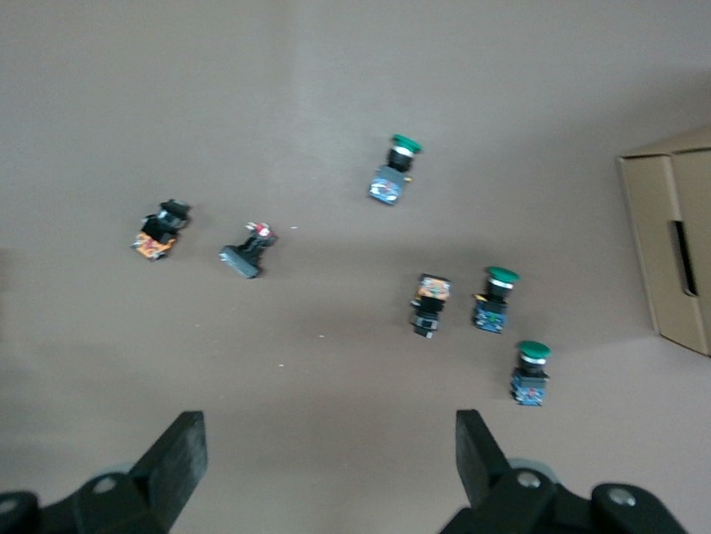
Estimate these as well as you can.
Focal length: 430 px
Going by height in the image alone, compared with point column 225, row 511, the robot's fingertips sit higher.
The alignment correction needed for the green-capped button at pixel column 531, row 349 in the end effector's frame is 24cm to the right and 9cm down.
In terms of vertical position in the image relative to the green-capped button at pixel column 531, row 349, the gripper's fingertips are further down.
